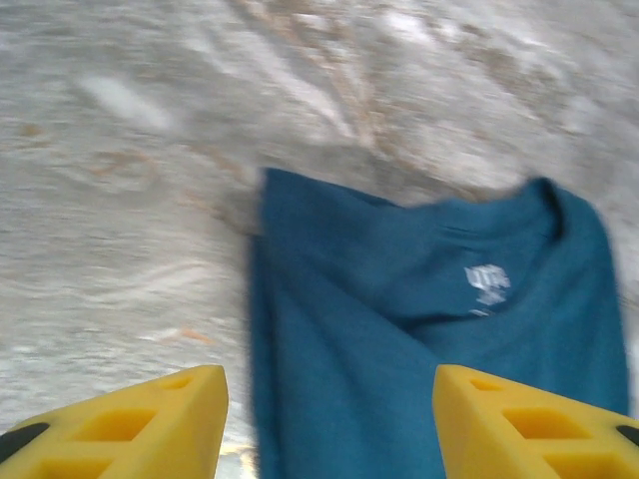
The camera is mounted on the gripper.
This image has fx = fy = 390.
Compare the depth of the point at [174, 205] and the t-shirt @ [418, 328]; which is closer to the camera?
point at [174, 205]
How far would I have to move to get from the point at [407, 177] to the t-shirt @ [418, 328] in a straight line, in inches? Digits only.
3.2
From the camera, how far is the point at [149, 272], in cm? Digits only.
14.9
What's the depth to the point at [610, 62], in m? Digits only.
0.324
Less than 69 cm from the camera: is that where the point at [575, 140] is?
yes
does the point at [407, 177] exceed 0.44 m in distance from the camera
no
